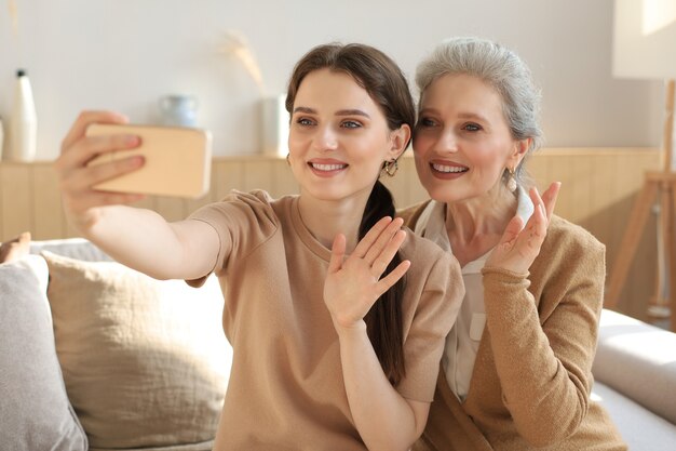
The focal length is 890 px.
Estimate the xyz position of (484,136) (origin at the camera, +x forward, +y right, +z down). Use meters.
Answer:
(1.58, 0.26, -0.16)

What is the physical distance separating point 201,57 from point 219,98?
0.17m

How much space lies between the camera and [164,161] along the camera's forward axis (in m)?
0.88

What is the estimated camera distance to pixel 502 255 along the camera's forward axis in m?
1.45

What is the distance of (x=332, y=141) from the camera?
1328 millimetres

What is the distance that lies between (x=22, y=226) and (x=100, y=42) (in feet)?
2.34

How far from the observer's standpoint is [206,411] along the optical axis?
80.6 inches

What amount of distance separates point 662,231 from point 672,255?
10cm

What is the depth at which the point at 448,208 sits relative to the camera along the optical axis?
1760mm

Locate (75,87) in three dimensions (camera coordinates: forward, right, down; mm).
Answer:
(3145, -933, -490)

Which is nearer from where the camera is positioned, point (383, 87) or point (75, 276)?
point (383, 87)

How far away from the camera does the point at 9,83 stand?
307 centimetres

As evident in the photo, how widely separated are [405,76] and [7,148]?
1995 millimetres

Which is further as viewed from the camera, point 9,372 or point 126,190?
point 9,372

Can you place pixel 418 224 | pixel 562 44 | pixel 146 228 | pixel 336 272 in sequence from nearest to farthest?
pixel 146 228, pixel 336 272, pixel 418 224, pixel 562 44

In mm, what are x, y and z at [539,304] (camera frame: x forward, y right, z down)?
(1611, 366, 143)

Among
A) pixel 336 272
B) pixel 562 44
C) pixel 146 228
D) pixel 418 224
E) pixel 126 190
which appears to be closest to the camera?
pixel 126 190

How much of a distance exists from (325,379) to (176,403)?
764 mm

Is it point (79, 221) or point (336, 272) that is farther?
point (336, 272)

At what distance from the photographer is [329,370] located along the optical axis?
54.1 inches

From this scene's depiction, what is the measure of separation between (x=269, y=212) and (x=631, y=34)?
237 centimetres

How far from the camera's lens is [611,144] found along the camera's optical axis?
4008 millimetres

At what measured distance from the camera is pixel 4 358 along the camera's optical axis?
1.84 m
